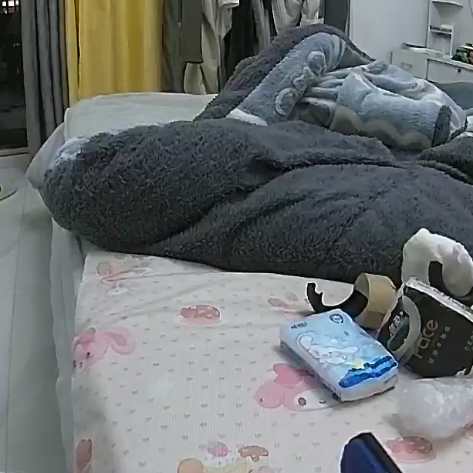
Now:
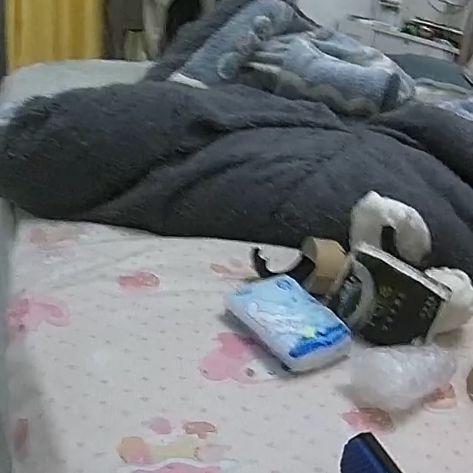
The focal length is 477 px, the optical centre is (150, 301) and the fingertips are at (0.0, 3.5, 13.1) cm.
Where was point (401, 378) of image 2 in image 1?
[442, 407]
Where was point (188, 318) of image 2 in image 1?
[246, 349]
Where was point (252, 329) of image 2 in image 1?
[306, 360]
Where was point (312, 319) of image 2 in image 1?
[362, 351]
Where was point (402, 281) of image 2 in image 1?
[447, 315]
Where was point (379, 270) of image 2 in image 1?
[425, 304]
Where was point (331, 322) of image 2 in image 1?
[380, 354]
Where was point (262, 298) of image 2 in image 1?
[316, 331]
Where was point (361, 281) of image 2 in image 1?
[408, 315]
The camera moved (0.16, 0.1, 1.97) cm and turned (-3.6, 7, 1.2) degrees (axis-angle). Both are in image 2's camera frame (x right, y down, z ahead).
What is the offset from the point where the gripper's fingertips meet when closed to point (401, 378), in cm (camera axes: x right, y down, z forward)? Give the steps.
Same point in image 1: (442, 407)
Lens distortion: too large to triangulate
Estimated depth ≈ 23.3 cm
Right of the camera ≈ 13.7 cm
Down from the camera ≈ 4.2 cm
From the fingertips = (right, down, depth) - fingertips = (13.7, 4.2, 23.3) - (0.0, 3.5, 13.1) = (13.7, 0.7, 10.2) cm
Between the fingers? no
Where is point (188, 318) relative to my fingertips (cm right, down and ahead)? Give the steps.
Same point in image 1: (246, 349)
Lens distortion: small
With the camera's turn undone = (246, 349) rotated by (3.6, -7, -1.2) degrees = (187, 317)
Shift in x = 187 - 188 = -1 px, too small to triangulate
Estimated depth ≈ 31.1 cm
Right of the camera = (x - centre x) * depth / focal length = (188 - 150) * 31.1 / 477 = 2.5 cm
Down from the camera = (y - centre y) * depth / focal length = (318 - 301) * 31.1 / 477 = 1.1 cm
From the fingertips = (right, down, depth) - fingertips = (2.5, 1.1, 31.1) - (0.0, 3.5, 13.1) = (2.5, -2.4, 18.0) cm
Between the fingers? no
